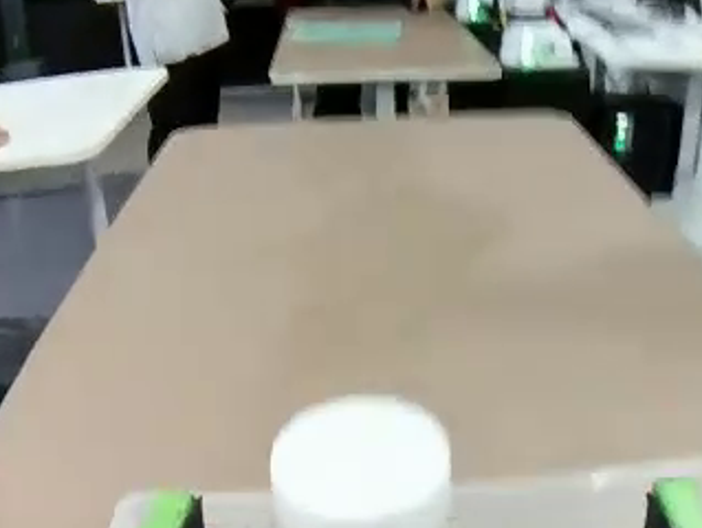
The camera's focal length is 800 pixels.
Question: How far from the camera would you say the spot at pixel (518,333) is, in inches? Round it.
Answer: Estimated at 24 inches.

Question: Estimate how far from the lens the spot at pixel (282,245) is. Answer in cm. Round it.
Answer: Somewhere near 78 centimeters.

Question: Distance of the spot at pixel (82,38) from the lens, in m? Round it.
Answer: It's about 4.77 meters away.

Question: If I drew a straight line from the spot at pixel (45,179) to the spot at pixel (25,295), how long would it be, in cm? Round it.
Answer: It's about 165 centimeters.

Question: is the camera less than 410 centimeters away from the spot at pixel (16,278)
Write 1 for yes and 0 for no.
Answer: 1

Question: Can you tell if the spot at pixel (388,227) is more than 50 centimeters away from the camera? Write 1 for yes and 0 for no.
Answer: 1

